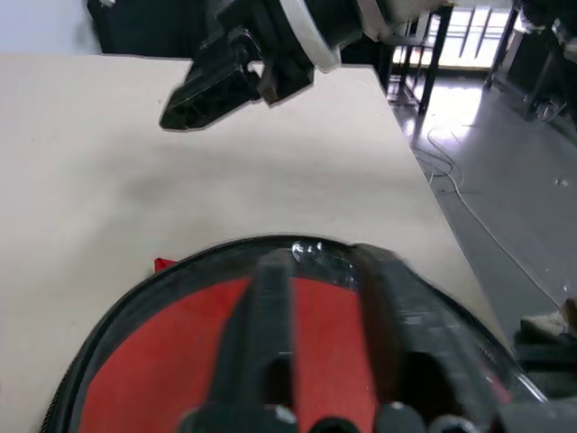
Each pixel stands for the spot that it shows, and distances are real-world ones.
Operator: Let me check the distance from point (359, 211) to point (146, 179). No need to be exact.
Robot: 17 centimetres
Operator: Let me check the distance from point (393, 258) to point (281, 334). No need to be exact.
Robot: 4 centimetres
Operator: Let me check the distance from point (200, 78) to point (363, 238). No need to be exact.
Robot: 14 centimetres
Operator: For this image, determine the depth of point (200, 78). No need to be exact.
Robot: 20 centimetres
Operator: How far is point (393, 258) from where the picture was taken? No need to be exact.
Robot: 9 centimetres
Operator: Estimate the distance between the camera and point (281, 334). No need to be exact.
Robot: 6 centimetres
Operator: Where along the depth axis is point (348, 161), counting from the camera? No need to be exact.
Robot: 32 centimetres
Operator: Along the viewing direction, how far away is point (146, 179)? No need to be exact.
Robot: 28 centimetres
